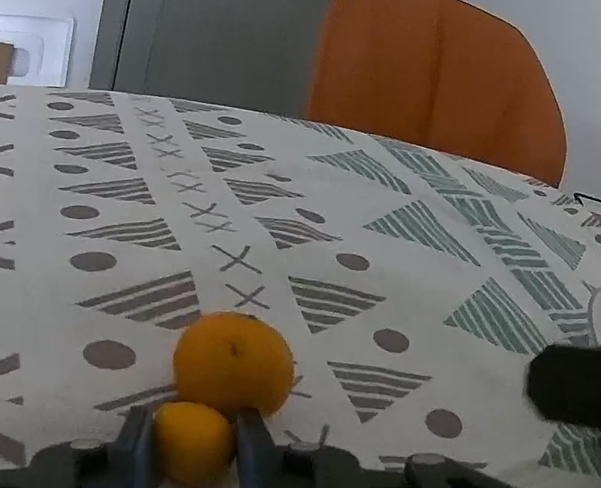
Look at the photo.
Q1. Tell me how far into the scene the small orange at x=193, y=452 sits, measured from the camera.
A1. 135mm

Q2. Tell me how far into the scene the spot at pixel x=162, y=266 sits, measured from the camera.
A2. 233mm

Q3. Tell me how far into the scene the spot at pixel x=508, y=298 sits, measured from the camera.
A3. 324mm

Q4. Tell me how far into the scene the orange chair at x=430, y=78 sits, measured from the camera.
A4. 805mm

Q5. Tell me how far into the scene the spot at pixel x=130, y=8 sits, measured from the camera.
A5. 1446mm

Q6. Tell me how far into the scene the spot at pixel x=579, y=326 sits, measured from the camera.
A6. 332mm

